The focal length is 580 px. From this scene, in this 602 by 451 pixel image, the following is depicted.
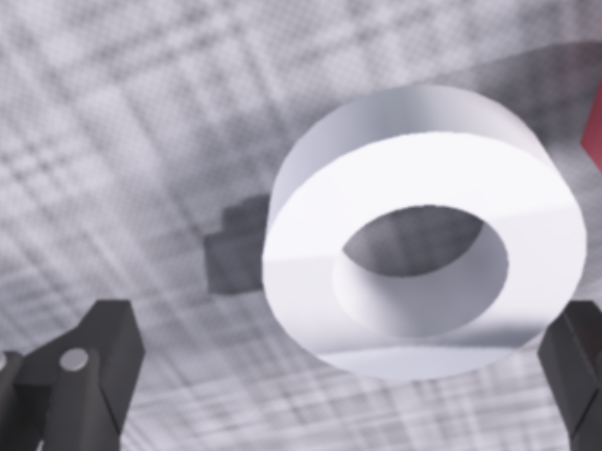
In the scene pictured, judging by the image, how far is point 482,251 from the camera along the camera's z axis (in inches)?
4.71

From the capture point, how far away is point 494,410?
0.515ft

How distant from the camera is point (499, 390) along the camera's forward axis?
15.2 cm

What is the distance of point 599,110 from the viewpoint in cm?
10.3

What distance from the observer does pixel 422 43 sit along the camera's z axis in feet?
0.332

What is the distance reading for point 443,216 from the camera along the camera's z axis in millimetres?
121
